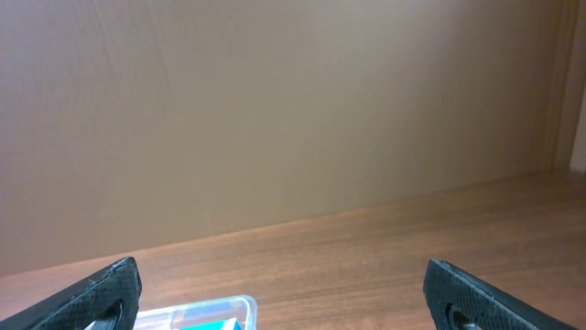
> What depth does the camera see the plain brown wall at [293, 109] at (meters)?
0.566 m from the camera.
> Pixel [45, 115] — depth (meters)?
0.563 m or so.
> Looking at this photo, what's the depth of pixel [121, 226] (meters)?
Somewhere near 0.649 m.
> At what distance from the camera does pixel [569, 151] appear (meters)?
I'd say 0.601 m.
